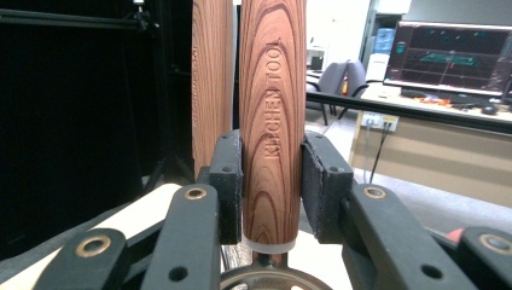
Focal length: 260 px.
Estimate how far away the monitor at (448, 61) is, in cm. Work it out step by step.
Physical size ~ 33.9 cm
Edges: (446, 89), (453, 24)
Size in the image = sqrt((453 - 446)**2 + (89 - 24)**2) = 65 px
Depth = focal length * physical size / size in the image = 260 * 33.9 / 65 = 135.6 cm
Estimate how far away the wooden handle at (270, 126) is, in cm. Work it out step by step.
Physical size ~ 2.3 cm
Edges: (240, 126), (303, 126)
Size in the image = 303 - 240 = 63 px
Depth = focal length * physical size / size in the image = 260 * 2.3 / 63 = 9.5 cm
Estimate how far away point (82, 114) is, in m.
1.095
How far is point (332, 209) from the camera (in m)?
0.079
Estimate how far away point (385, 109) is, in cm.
101.2
